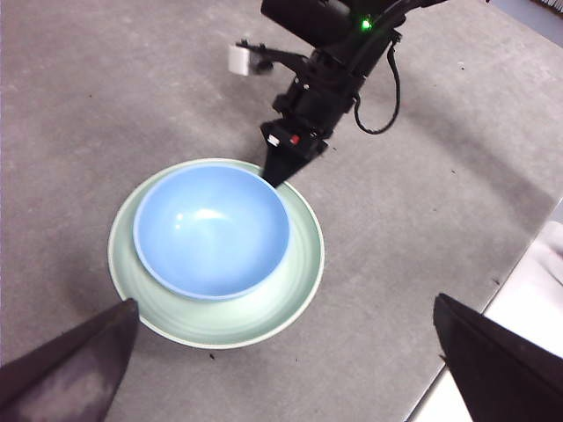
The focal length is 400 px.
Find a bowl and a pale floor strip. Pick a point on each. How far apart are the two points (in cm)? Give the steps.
Bowl: pixel (211, 230), depth: about 41.8 cm
Pale floor strip: pixel (537, 289), depth: about 45.3 cm
Gap across the image: about 36.8 cm
Depth gap = 45.3 - 41.8 = 3.5 cm
Total distance = sqrt(gap across the image^2 + depth gap^2) = sqrt(36.8^2 + 3.5^2) = 37.0 cm
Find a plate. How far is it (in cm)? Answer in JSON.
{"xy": [303, 264], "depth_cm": 39.2}
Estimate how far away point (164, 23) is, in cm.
60.7
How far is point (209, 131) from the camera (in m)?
0.498
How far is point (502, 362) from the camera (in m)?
0.087
